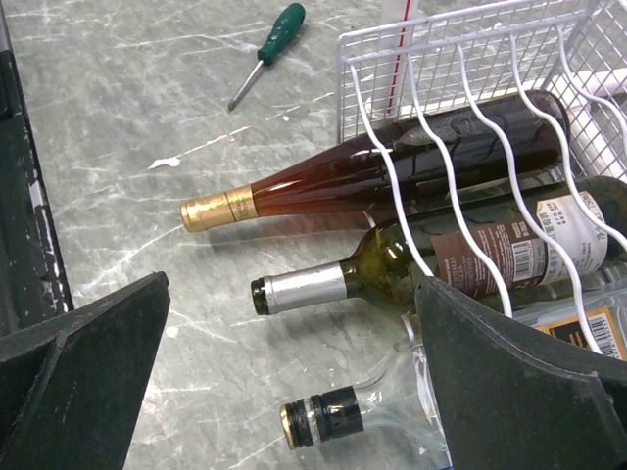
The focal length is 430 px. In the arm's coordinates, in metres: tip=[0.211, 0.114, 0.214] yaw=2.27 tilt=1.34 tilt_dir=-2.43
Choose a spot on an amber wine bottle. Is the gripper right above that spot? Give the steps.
Amber wine bottle: at (376, 276)
Spot straight below the gripper: (311, 375)
Error right in the picture ≈ 0.049 m
Error up in the picture ≈ 0.060 m
Picture right, in the arm's axes = (cos(yaw), sin(yaw)) = (cos(2.27), sin(2.27)) = (-0.644, 0.765)
Picture up, in the arm's axes = (-sin(yaw), cos(yaw)) = (-0.765, -0.644)
Move = error right × picture right + error up × picture up = 0.049 × (-0.644, 0.765) + 0.060 × (-0.765, -0.644) = (-0.077, -0.001) m
Goal = tip + move = (0.211, 0.114) + (-0.077, -0.001) = (0.134, 0.113) m
Distance to move = √((-0.077)² + (-0.001)²) = 0.077 m
Lined up (within 0.02 m)? 0.077 ≥ 0.02, so no
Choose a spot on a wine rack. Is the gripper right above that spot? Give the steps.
Wine rack: at (400, 75)
Spot straight below the gripper: (311, 375)
Error right in the picture ≈ 0.076 m
Error up in the picture ≈ 0.217 m
Picture right, in the arm's axes = (cos(yaw), sin(yaw)) = (cos(2.27), sin(2.27)) = (-0.644, 0.765)
Picture up, in the arm's axes = (-sin(yaw), cos(yaw)) = (-0.765, -0.644)
Move = error right × picture right + error up × picture up = 0.076 × (-0.644, 0.765) + 0.217 × (-0.765, -0.644) = (-0.215, -0.082) m
Goal = tip + move = (0.211, 0.114) + (-0.215, -0.082) = (-0.004, 0.032) m
Distance to move = √((-0.215)² + (-0.082)²) = 0.230 m
Lined up (within 0.02 m)? 0.230 ≥ 0.02, so no
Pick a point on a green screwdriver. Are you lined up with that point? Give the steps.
Green screwdriver: at (290, 20)
Spot straight below the gripper: (311, 375)
Error right in the picture ≈ -0.022 m
Error up in the picture ≈ 0.388 m
Picture right, in the arm's axes = (cos(yaw), sin(yaw)) = (cos(2.27), sin(2.27)) = (-0.644, 0.765)
Picture up, in the arm's axes = (-sin(yaw), cos(yaw)) = (-0.765, -0.644)
Move = error right × picture right + error up × picture up = -0.022 × (-0.644, 0.765) + 0.388 × (-0.765, -0.644) = (-0.283, -0.267) m
Goal = tip + move = (0.211, 0.114) + (-0.283, -0.267) = (-0.072, -0.153) m
Distance to move = √((-0.283)² + (-0.267)²) = 0.389 m
Lined up (within 0.02 m)? 0.389 ≥ 0.02, so no
